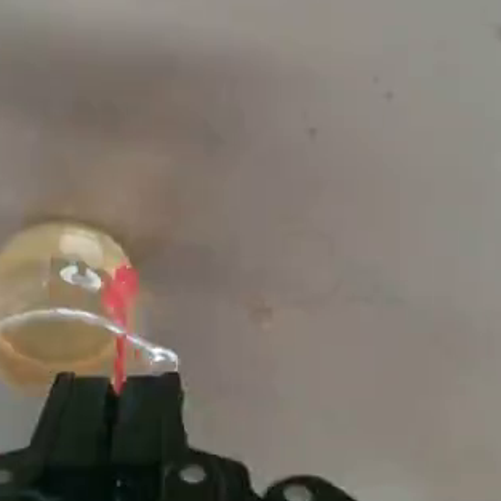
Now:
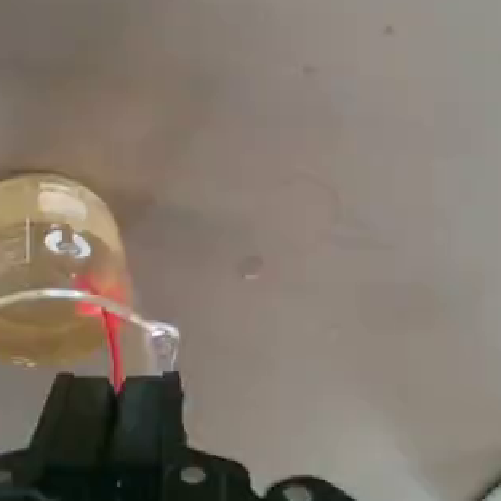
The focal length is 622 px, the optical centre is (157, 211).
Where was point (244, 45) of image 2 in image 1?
[252, 104]
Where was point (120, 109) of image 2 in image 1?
[138, 161]
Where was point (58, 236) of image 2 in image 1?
[73, 269]
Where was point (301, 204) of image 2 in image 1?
[310, 253]
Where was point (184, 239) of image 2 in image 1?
[198, 284]
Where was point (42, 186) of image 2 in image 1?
[65, 230]
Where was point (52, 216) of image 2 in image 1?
[70, 255]
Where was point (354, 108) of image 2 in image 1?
[359, 163]
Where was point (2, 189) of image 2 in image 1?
[30, 233]
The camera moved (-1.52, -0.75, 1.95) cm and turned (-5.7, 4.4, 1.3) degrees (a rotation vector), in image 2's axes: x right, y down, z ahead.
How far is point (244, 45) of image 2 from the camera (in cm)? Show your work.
Same point in image 1: (252, 104)
Lens distortion: small
Without the rotation = (252, 104) rotated by (5.7, -4.4, -1.3) degrees = (202, 39)
Parallax in x = 202 - 244 = -42 px
Pixels from centre = 202 - 157 = 45 px
Depth = (focal length * move right - pixels from centre * move ahead) / parallax = (622 * (-1.52) - 45 * 1.95) / (-42) = (-945.44 - 87.75) / (-42) = -1033.19 / (-42) = 24.6 cm
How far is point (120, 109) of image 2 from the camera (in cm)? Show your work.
Same point in image 1: (138, 161)
Lens distortion: small
Without the rotation = (138, 161) rotated by (5.7, -4.4, -1.3) degrees = (88, 99)
Parallax in x = 88 - 120 = -32 px
Pixels from centre = 88 - 157 = -69 px
Depth = (focal length * move right - pixels from centre * move ahead) / parallax = (622 * (-1.52) - (-69) * 1.95) / (-32) = (-945.44 - (-134.55)) / (-32) = -810.89 / (-32) = 25.3 cm
